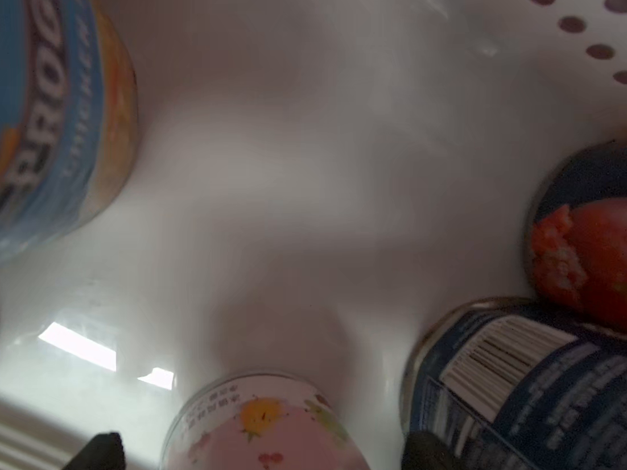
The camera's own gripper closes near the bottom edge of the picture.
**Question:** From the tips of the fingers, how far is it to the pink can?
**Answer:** 1.5 cm

